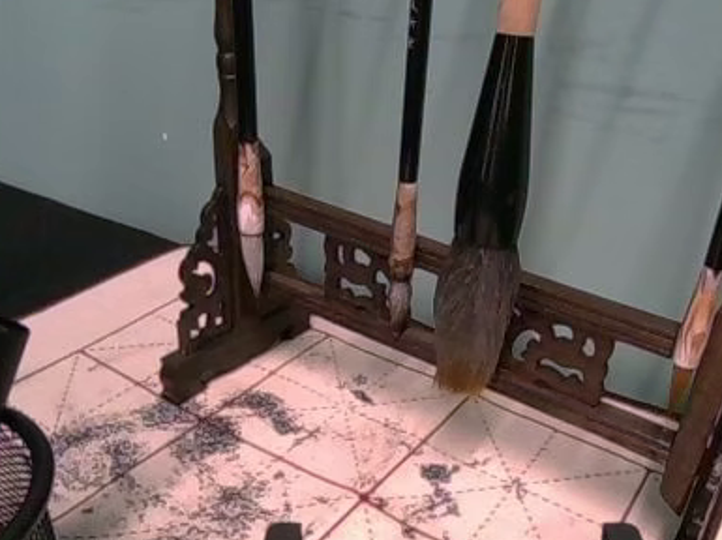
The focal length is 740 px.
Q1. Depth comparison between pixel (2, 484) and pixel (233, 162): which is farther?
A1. Pixel (233, 162)

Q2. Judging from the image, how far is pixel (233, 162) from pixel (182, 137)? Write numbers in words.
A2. Twenty centimetres

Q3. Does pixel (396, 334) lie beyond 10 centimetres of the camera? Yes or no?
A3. Yes

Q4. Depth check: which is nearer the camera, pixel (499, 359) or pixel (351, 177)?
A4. Pixel (499, 359)

